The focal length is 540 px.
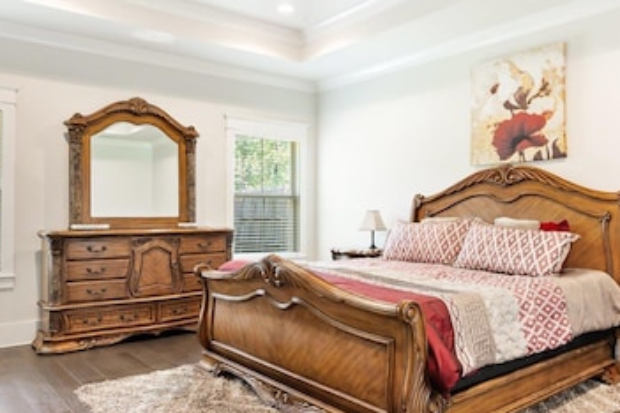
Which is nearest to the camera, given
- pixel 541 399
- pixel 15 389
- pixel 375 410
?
pixel 375 410

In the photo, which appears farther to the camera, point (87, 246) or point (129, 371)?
point (87, 246)

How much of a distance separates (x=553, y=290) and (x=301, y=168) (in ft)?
13.4

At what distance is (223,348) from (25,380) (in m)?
1.36

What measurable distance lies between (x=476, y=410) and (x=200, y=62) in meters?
4.55

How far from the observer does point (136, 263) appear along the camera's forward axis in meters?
4.99

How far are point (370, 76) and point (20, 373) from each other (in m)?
4.23

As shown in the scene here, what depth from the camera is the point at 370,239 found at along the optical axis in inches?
233

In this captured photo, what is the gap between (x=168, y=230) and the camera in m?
5.19

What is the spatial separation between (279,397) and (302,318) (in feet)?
1.63

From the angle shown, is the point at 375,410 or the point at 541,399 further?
the point at 541,399

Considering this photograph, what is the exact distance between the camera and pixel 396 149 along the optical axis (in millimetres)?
5647

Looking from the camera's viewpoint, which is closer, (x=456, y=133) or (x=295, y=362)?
(x=295, y=362)

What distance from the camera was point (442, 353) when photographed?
2.27 metres

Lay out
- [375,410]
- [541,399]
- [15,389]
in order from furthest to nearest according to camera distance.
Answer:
[15,389], [541,399], [375,410]

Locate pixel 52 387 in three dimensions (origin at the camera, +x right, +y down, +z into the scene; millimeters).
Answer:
(-1642, 1173, 3691)

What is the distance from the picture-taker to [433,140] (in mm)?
5237

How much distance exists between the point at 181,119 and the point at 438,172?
2694mm

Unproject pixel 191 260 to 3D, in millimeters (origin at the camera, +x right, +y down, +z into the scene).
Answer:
(-1096, 515, 5303)

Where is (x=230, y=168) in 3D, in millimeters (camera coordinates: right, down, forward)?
(-840, -410, 6099)

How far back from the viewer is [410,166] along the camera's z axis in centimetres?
547

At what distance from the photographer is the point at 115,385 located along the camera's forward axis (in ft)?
11.9

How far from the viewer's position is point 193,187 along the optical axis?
5.78 metres
